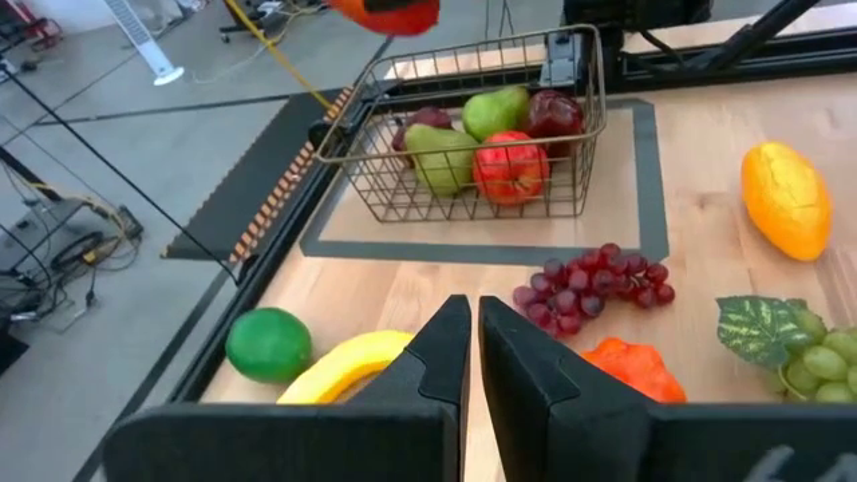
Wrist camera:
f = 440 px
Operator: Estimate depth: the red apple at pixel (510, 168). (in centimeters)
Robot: I'd estimate 43.5 centimeters.
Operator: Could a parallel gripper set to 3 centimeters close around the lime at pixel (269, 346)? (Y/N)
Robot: N
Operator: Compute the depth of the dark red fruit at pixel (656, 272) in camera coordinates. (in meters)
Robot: Roughly 0.364 meters.
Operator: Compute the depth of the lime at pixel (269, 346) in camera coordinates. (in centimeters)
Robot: 37.7 centimeters or so.
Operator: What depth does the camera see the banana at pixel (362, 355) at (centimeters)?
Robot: Somewhere near 37.6 centimeters.
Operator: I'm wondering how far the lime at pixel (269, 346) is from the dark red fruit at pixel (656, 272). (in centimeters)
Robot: Somewhere around 33.8 centimeters.
